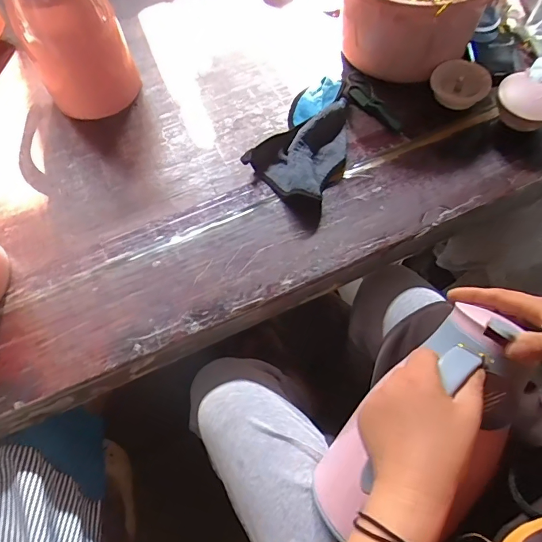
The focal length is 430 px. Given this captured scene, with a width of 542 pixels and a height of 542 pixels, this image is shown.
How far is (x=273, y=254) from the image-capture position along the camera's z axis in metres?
0.539

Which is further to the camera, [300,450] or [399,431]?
[300,450]

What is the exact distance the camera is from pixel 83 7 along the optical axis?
572 millimetres

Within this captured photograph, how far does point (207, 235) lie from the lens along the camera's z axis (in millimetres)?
558

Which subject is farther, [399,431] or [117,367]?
[117,367]

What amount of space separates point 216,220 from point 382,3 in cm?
34.6

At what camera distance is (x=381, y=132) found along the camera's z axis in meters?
0.624

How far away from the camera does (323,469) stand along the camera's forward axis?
0.487 metres

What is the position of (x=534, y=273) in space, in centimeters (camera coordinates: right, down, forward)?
(40.8, 0.3, 67.3)

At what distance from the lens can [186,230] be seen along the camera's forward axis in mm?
563

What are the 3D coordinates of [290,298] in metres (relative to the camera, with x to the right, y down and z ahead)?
(0.024, 0.034, 0.533)

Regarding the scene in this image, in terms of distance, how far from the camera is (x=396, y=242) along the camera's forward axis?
53.9cm

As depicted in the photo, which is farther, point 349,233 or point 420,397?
point 349,233

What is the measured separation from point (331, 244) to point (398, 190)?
12.6 cm

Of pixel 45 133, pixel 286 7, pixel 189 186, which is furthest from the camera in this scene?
pixel 286 7

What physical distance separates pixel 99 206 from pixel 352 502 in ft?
1.566

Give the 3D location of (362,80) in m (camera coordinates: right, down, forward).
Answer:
(0.140, -0.290, 0.661)

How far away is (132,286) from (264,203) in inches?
7.86

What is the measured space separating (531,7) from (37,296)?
0.826 metres

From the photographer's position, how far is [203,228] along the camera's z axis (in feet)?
1.848

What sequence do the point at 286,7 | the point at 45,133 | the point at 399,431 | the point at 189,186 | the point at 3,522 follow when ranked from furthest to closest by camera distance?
the point at 286,7 > the point at 45,133 > the point at 189,186 > the point at 3,522 > the point at 399,431

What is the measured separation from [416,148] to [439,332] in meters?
0.297

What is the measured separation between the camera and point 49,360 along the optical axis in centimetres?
49.3
